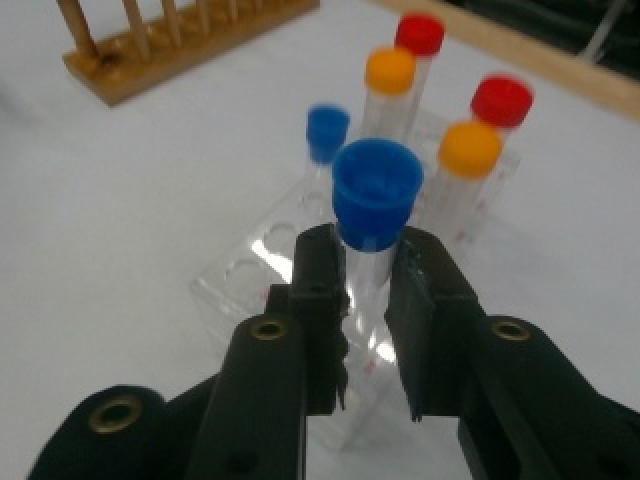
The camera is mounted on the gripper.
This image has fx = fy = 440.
In this picture, how far from the camera is point (323,351)? [inches] Close to 3.1 inches.
Tell me which of point (81,23) and point (157,349) sits nearer to the lens. Point (157,349) is nearer.
Need depth of point (605,81) from the camera. [inches] 16.7 inches.
For this image, determine the depth of point (3,235). [inches] Somewhere near 10.5 inches.
quick q: point (503,339) under 1 inch from the cam? Return a boolean. false
is point (331,319) closer than 5 inches to the camera
Return a boolean. true
